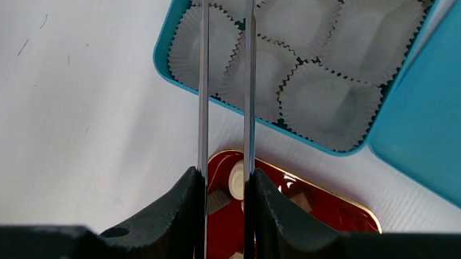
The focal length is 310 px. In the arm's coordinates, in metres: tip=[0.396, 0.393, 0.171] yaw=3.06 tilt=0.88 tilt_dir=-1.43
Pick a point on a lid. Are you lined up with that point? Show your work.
Lid: at (429, 130)
Spot straight below the gripper: (269, 153)
Offset right in the picture ≈ 0.135 m
Offset up in the picture ≈ 0.022 m
Picture right, in the arm's axes = (cos(yaw), sin(yaw)) = (cos(3.06), sin(3.06)) = (-0.997, 0.082)
Picture up, in the arm's axes = (-sin(yaw), cos(yaw)) = (-0.082, -0.997)
Move = offset right × picture right + offset up × picture up = 0.135 × (-0.997, 0.082) + 0.022 × (-0.082, -0.997) = (-0.136, -0.011) m
Goal = tip + move = (0.396, 0.393) + (-0.136, -0.011) = (0.260, 0.382) m
Length of the move = √((-0.136)² + (-0.011)²) = 0.136 m
Lined up (within 0.02 m)? 0.136 ≥ 0.02, so no
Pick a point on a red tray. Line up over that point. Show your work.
Red tray: at (342, 214)
Spot straight below the gripper: (269, 153)
Offset right in the picture ≈ 0.067 m
Offset up in the picture ≈ -0.054 m
Picture right, in the arm's axes = (cos(yaw), sin(yaw)) = (cos(3.06), sin(3.06)) = (-0.997, 0.082)
Picture up, in the arm's axes = (-sin(yaw), cos(yaw)) = (-0.082, -0.997)
Move = offset right × picture right + offset up × picture up = 0.067 × (-0.997, 0.082) + (-0.054) × (-0.082, -0.997) = (-0.062, 0.059) m
Goal = tip + move = (0.396, 0.393) + (-0.062, 0.059) = (0.334, 0.452) m
Length of the move = √((-0.062)² + 0.059²) = 0.086 m
Lined up to begin with (within 0.02 m)? 0.086 ≥ 0.02, so no
